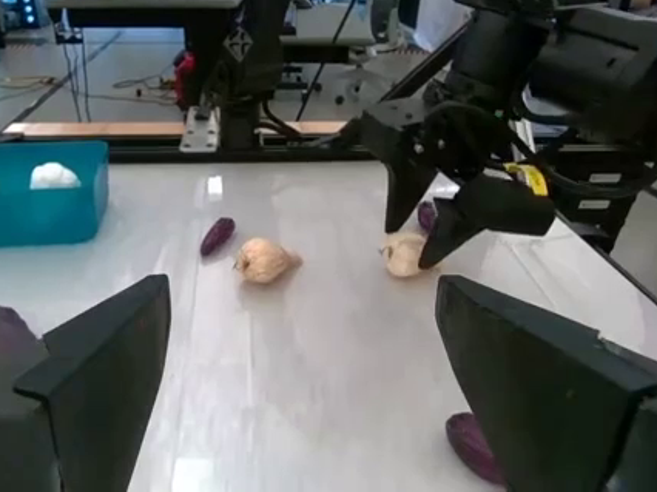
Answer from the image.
Operator: sideways move needed to align with the garlic bulb seen at (266, 259), in mm?
Robot: left by 8
Operator: How far must the jaws travel forward to reach the level of the garlic bulb seen at (266, 259), in mm?
Robot: 308
